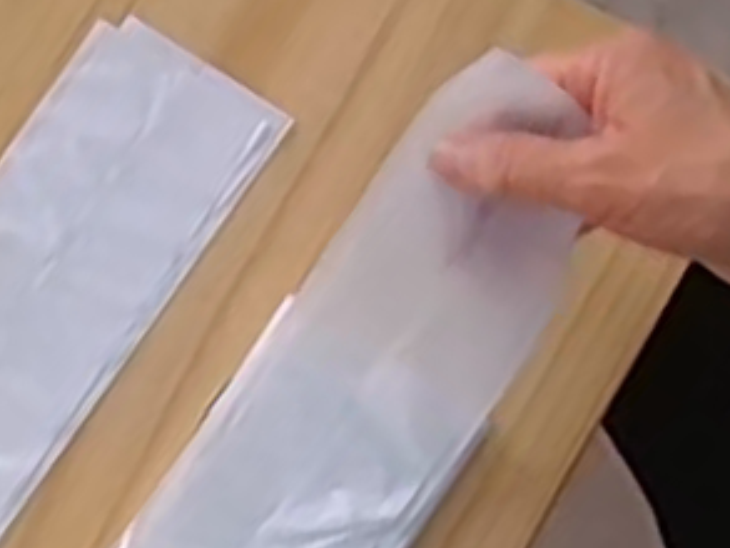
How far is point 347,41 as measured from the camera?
1.802ft

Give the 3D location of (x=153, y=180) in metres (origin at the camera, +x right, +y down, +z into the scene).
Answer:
(-0.079, -0.035, 0.528)

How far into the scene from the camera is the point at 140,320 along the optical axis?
1.692ft

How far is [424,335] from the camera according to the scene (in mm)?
498

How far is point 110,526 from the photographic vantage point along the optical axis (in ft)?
1.64

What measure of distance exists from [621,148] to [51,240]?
20.7cm

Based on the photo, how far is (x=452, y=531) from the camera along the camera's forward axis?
1.682 feet

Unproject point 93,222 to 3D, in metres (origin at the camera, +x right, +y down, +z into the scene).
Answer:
(-0.100, -0.019, 0.520)

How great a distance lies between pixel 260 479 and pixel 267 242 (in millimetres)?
89

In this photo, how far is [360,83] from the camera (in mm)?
547

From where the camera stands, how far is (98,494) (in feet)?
1.65

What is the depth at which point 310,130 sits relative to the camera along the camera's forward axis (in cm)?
54.2

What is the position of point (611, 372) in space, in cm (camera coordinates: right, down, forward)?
(8.3, 3.4, 50.8)

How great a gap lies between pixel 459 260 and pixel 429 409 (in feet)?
0.18

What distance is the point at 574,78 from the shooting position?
45.6 centimetres
